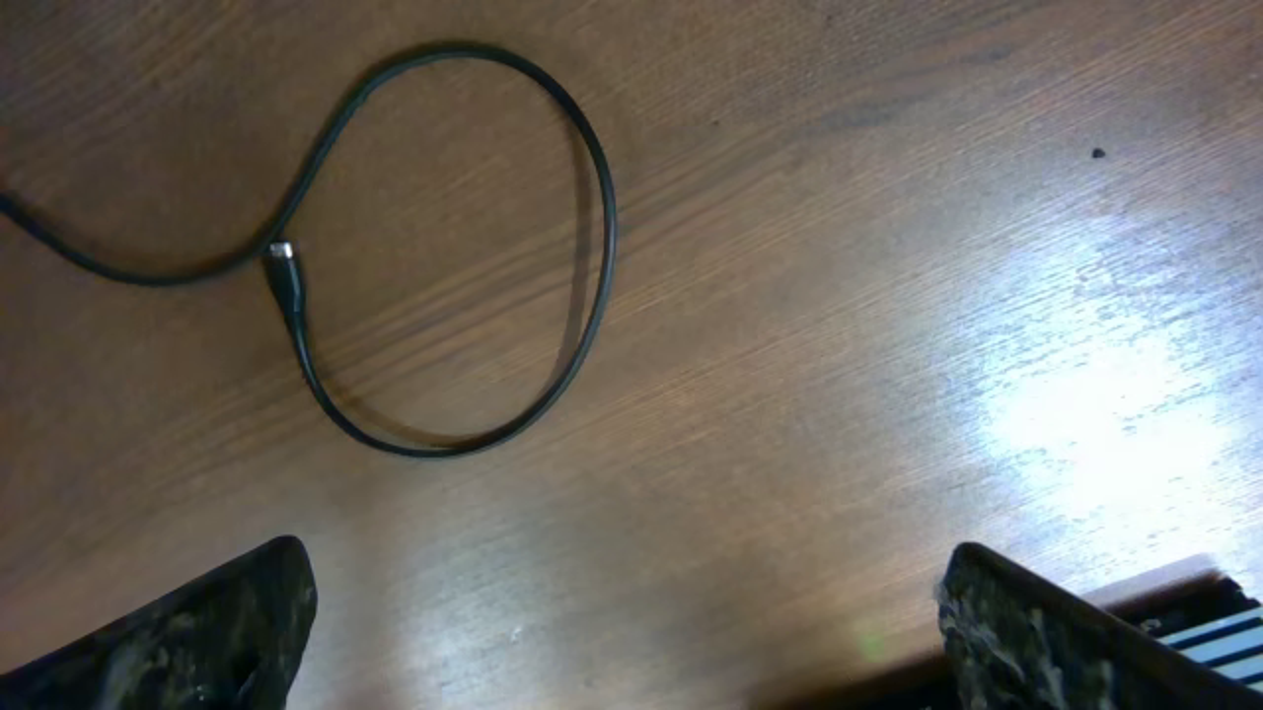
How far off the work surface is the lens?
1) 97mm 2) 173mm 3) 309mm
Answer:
3
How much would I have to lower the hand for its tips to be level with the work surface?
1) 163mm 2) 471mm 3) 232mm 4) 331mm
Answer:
3
